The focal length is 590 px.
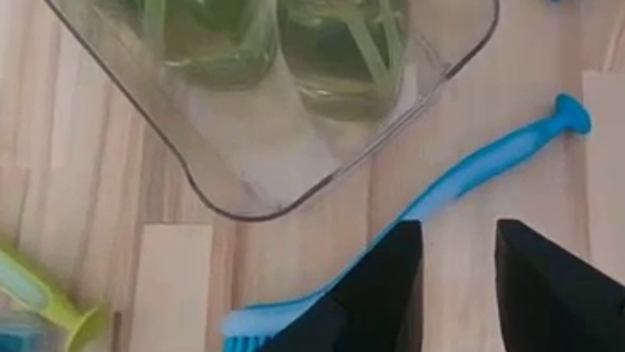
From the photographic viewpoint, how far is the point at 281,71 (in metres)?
0.380

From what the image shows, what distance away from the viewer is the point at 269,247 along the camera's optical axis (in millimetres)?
363

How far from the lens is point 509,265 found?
9.0 centimetres

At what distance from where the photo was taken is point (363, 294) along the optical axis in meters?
0.075

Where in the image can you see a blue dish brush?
[495, 153]

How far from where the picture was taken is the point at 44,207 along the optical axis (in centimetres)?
38.0

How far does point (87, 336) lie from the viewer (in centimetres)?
35.9

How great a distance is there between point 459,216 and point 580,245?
78mm

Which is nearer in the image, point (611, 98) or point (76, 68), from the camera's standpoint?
point (611, 98)

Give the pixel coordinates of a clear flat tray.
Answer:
[441, 53]

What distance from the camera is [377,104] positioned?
1.121 ft

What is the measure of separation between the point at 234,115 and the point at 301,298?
12.1 centimetres

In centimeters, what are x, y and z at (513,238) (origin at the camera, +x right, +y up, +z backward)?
(3.3, -1.0, -9.3)

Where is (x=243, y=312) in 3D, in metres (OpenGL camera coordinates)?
(-0.036, -0.075, -0.336)

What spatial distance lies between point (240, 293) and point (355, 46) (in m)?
0.174

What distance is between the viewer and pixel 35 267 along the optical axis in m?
0.375

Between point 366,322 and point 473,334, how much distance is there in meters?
0.300

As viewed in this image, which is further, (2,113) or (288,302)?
(2,113)
